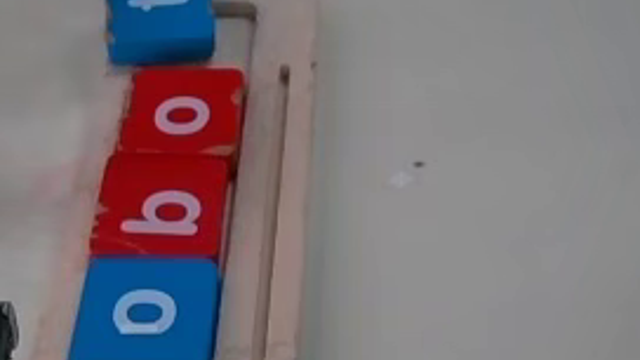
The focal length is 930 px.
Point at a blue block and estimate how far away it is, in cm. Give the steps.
Pixel: (163, 22)
Opposite edges: (109, 16), (210, 11)
Apparent span = sqrt((210 - 109)**2 + (16 - 11)**2) = 101 px
True span ~ 2.8 cm
Depth = focal length * true span / apparent span = 930 * 2.8 / 101 = 25.8 cm
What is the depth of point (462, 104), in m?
0.249
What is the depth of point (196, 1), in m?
0.253
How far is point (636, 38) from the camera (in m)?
0.259
